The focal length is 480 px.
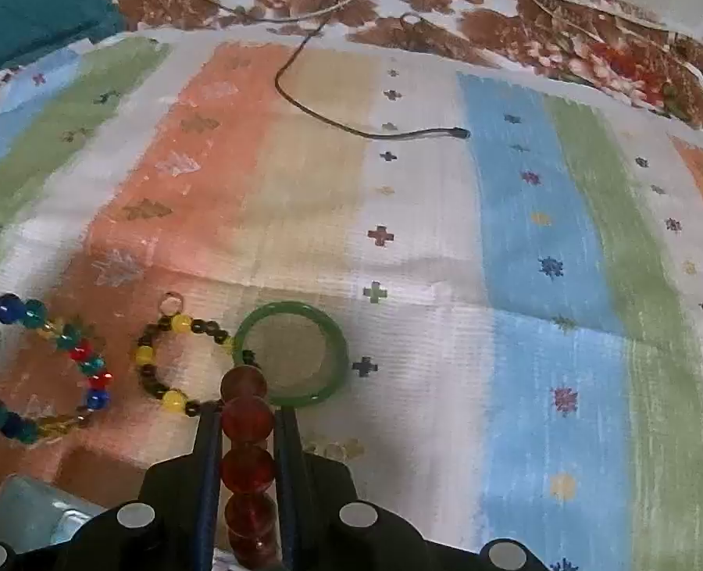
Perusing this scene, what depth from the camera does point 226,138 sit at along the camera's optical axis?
0.44 m

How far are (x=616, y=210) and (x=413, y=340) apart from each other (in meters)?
0.29

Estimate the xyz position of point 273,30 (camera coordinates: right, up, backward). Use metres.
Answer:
(-0.096, 0.371, -0.620)

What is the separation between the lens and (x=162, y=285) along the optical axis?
324mm

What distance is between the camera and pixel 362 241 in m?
0.36

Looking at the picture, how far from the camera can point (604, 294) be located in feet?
1.17

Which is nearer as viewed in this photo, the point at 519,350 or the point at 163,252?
the point at 519,350

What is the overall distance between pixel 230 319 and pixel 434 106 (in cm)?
34.7

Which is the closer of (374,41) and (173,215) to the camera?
(173,215)

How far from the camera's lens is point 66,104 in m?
0.48

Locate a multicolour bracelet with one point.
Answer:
(53, 373)

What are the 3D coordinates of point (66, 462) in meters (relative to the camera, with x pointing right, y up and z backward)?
(-0.163, -0.104, -0.230)

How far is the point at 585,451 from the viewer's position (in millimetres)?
275

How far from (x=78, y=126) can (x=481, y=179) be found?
423 mm

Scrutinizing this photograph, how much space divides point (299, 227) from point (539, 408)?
220mm

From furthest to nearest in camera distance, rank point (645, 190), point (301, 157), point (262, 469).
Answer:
point (645, 190)
point (301, 157)
point (262, 469)

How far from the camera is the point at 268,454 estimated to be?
11.2cm

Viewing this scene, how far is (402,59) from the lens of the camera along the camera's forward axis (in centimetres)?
58.6
